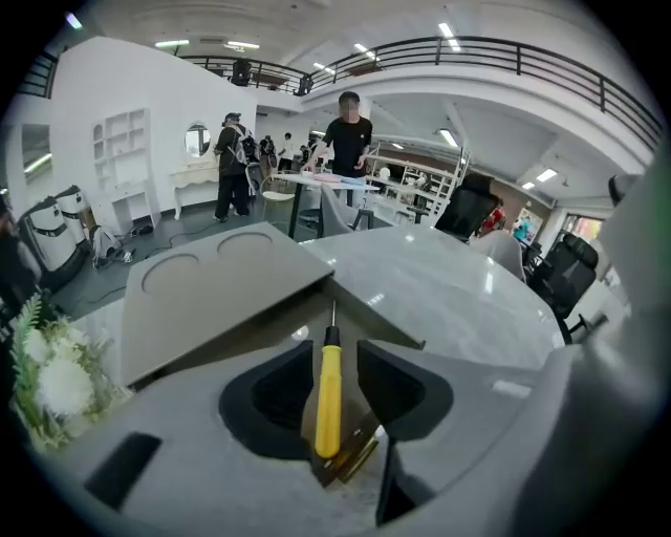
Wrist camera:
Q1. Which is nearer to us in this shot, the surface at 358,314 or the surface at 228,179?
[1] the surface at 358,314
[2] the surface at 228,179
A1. [1] the surface at 358,314

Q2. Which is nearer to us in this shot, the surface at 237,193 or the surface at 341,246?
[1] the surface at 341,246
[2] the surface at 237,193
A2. [1] the surface at 341,246

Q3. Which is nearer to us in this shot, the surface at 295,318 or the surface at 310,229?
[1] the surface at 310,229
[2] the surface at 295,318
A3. [2] the surface at 295,318

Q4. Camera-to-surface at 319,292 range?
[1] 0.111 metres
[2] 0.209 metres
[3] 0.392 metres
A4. [2] 0.209 metres

